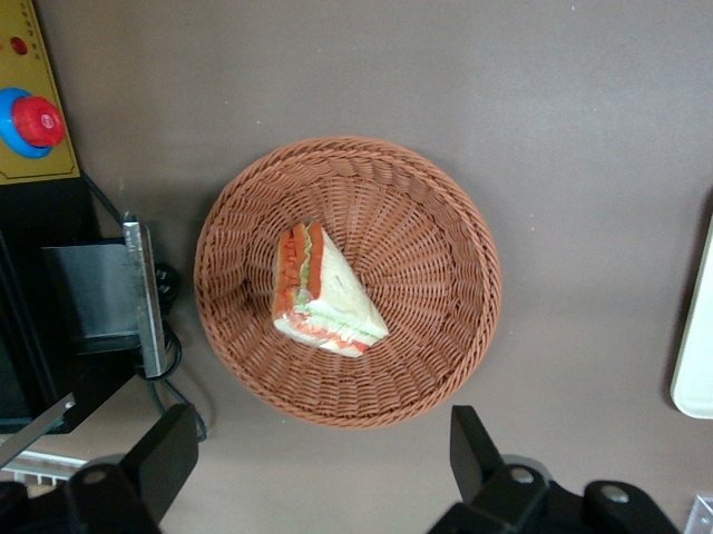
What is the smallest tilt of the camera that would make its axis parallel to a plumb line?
17 degrees
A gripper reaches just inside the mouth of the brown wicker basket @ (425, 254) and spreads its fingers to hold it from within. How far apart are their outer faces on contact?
27cm
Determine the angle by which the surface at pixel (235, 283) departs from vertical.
27 degrees
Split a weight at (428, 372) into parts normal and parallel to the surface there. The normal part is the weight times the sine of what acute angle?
33 degrees
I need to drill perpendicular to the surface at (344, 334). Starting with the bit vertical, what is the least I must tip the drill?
53 degrees
